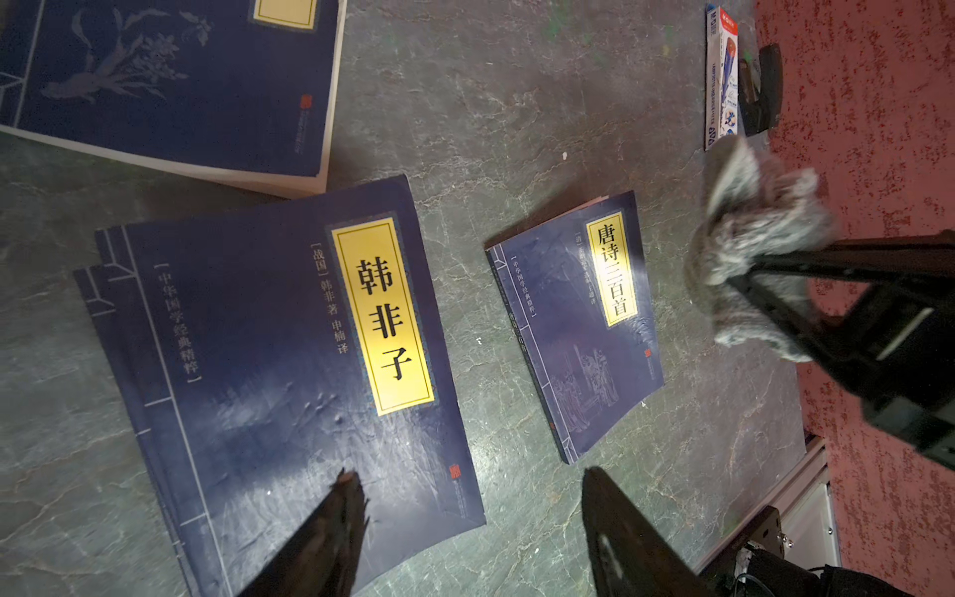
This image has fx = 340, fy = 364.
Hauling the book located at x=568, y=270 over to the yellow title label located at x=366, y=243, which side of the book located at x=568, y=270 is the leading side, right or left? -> Left.
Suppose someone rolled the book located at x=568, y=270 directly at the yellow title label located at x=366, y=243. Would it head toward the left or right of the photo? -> Left.
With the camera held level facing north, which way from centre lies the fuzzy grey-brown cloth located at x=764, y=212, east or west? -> East.
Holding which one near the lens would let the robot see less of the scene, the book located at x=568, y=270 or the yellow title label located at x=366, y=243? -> The book.
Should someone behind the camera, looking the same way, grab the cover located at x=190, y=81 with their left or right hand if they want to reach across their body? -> Right.
